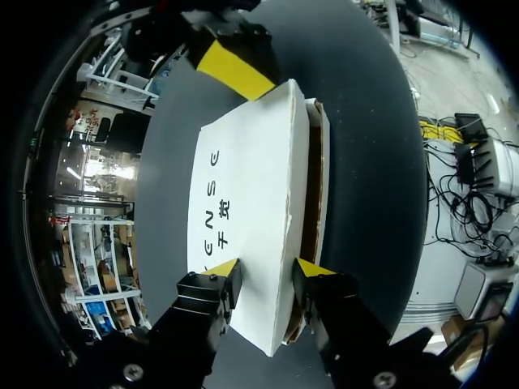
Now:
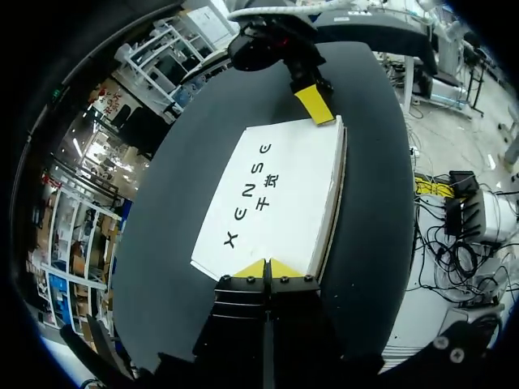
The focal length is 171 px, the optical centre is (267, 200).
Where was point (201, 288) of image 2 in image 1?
hidden
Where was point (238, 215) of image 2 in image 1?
[209, 251]
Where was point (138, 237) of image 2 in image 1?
[147, 252]
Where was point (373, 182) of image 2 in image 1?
[370, 176]
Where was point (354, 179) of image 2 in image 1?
[344, 173]
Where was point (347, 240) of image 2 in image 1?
[339, 256]
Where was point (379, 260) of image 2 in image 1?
[377, 278]
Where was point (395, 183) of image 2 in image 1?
[400, 174]
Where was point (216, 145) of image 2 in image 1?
[185, 146]
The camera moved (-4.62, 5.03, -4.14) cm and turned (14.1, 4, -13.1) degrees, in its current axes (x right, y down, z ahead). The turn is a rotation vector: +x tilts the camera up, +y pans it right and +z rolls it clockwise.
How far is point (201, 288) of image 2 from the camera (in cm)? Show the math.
Match in image 1: hidden, so can't triangulate
Estimated depth ≈ 21.5 cm
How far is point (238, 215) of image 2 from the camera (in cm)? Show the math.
Match in image 1: (209, 251)
Lens distortion: small
Corrected for the turn = (209, 251) rotated by (-14.1, -4, 13.1) degrees = (172, 285)
Shift in y = 285 - 215 = 70 px
Pixels from centre = 285 - 200 = 85 px
Depth = (focal length * move down - pixels from centre * move ahead) / shift = (171 * 5.03 - 85 * (-4.14)) / 70 = (860.13 - (-351.9)) / 70 = 1212.03 / 70 = 17.3 cm
